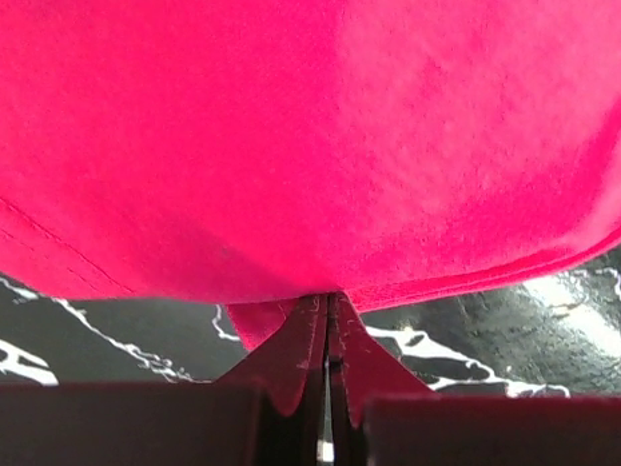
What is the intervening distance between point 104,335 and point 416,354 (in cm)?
9.8

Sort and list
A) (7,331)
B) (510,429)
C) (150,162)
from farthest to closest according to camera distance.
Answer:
(7,331) → (150,162) → (510,429)

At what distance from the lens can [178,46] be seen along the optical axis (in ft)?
0.361

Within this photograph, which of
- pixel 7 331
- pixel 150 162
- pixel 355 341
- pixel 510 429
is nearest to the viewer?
pixel 510 429

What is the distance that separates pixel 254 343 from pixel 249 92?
0.076 m

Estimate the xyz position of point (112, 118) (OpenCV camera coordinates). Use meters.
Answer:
(-0.044, -0.026, 0.118)

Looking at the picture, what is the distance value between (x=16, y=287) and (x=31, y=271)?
0.042ft

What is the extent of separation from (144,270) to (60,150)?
0.124 ft

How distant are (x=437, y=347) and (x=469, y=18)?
0.102 meters

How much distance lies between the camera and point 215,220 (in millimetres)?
131

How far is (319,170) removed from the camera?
0.125m

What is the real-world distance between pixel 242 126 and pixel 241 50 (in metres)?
0.017

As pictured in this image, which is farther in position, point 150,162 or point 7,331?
point 7,331

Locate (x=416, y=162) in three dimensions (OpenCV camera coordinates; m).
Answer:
(0.025, -0.017, 0.123)

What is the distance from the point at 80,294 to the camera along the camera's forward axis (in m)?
0.148

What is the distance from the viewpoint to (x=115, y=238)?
5.28 inches

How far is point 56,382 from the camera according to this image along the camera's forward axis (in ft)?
0.586

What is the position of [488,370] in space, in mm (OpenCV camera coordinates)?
(61, 47, 174)

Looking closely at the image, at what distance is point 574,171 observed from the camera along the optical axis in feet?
0.399

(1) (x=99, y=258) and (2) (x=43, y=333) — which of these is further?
(2) (x=43, y=333)

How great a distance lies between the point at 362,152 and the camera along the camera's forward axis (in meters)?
0.123

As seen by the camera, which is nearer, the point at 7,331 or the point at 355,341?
the point at 355,341

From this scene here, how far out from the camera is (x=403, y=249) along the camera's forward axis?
13.6 cm
